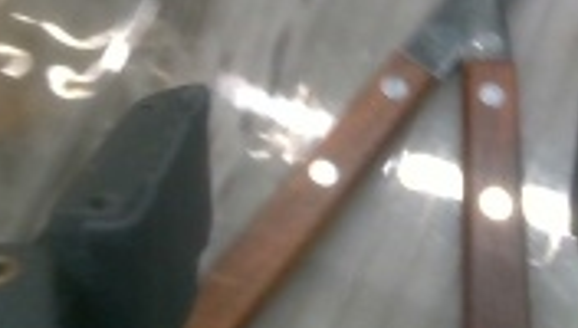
**How far away from the viewer does the knife at (303, 188) sit?
Options: 9 centimetres | 5 centimetres | 17 centimetres**
17 centimetres

**Please report the distance between the lens and the fork at (494, 270).
Options: 27 centimetres | 16 centimetres**
16 centimetres

**How far would I have to move to get from the fork at (494, 270) to the knife at (303, 188) in a straight line? No need to be exact.**
5 centimetres

